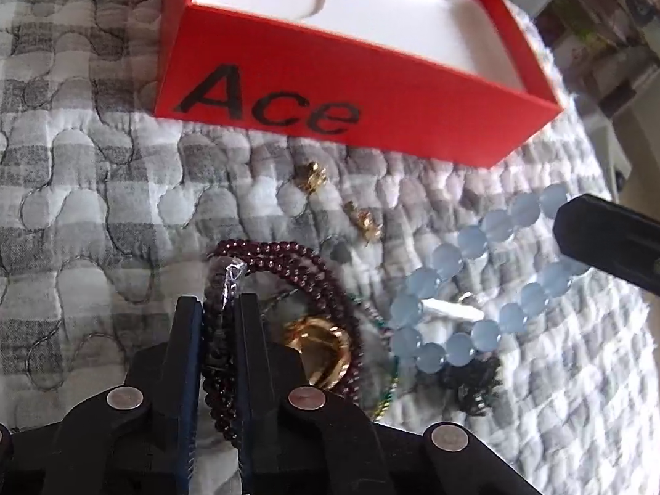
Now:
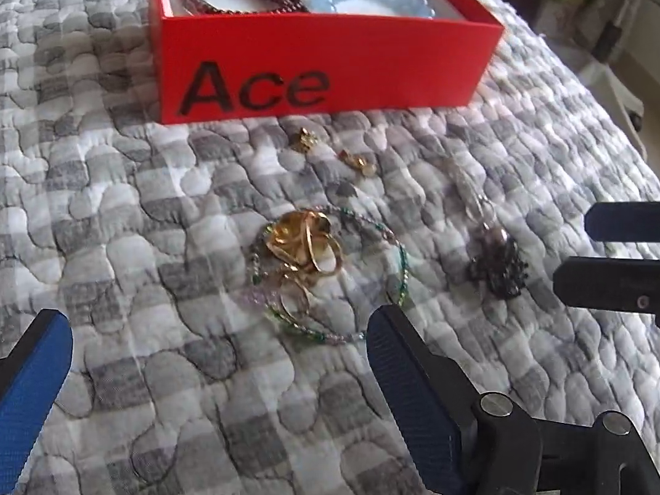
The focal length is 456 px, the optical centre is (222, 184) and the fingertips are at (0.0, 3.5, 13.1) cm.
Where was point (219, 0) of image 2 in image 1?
out of view
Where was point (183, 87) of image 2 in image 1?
[191, 84]
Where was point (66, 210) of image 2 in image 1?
[18, 213]
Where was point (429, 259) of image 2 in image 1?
[405, 352]
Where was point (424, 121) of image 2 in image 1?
[442, 180]
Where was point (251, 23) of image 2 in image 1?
[293, 34]
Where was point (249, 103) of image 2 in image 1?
[262, 117]
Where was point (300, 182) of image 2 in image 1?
[294, 232]
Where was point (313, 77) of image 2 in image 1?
[343, 108]
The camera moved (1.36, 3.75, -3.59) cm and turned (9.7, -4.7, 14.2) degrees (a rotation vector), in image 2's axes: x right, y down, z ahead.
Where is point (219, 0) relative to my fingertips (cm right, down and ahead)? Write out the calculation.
In image 1: out of view, so can't triangulate
Estimated depth ≈ 22.7 cm
Right of the camera ≈ -0.2 cm
Down from the camera ≈ -9.7 cm
From the fingertips = (right, down, depth) − fingertips = (-0.2, -9.7, 22.7) − (0.0, 3.5, 13.1) = (-0.2, -13.2, 9.6) cm
Between the fingers? no
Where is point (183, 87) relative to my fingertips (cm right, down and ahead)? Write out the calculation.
In image 1: (191, 84)
Lens distortion: small
Without the rotation = (191, 84) rotated by (-9.7, 4.7, -14.2) degrees = (215, 168)
Parallax in y = 168 − 87 = 81 px
Pixels from centre = 168 − 184 = -16 px
Depth = (focal length × move down − pixels from centre × move ahead) / parallax = (456 × 3.75 − (-16) × (-3.59)) / 81 = (1710 − 57.44) / 81 = 1652.56 / 81 = 20.4 cm
Right of the camera = (x − centre x) × depth / focal length = (183 − 222) × 20.4 / 456 = -1.7 cm
Down from the camera = (y − centre y) × depth / focal length = (87 − 184) × 20.4 / 456 = -4.3 cm
From the fingertips = (right, down, depth) − fingertips = (-1.7, -4.3, 20.4) − (0.0, 3.5, 13.1) = (-1.7, -7.8, 7.3) cm
Between the fingers? no
